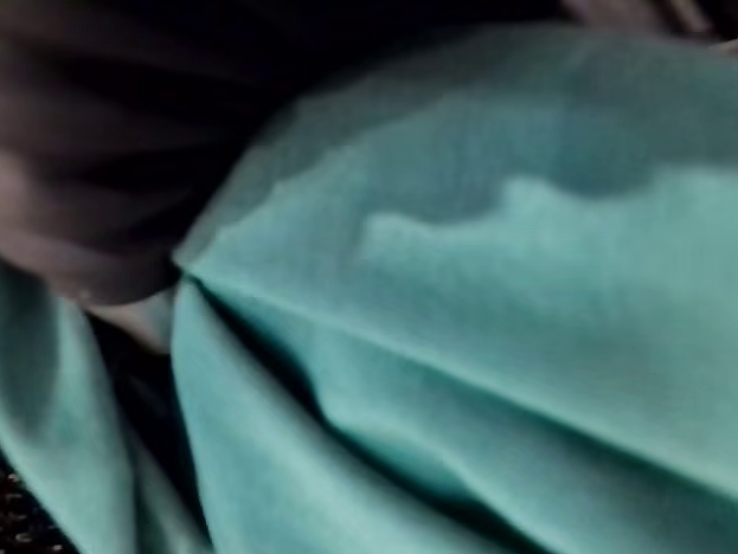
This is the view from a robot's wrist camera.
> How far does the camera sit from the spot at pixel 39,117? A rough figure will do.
7 cm
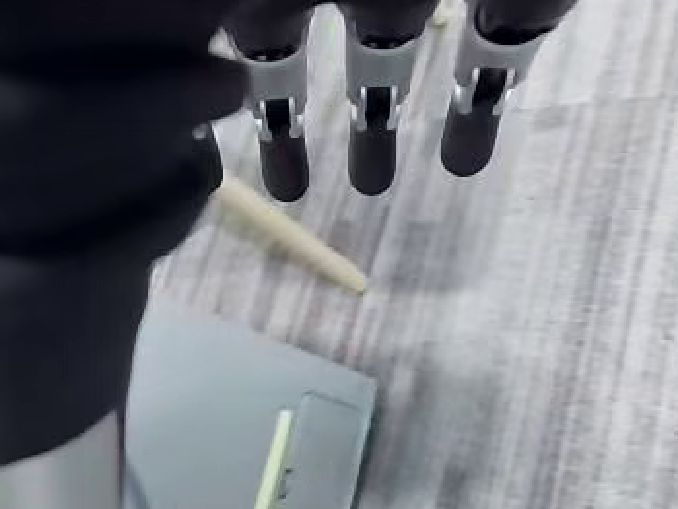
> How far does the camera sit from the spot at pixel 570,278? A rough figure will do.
56 cm
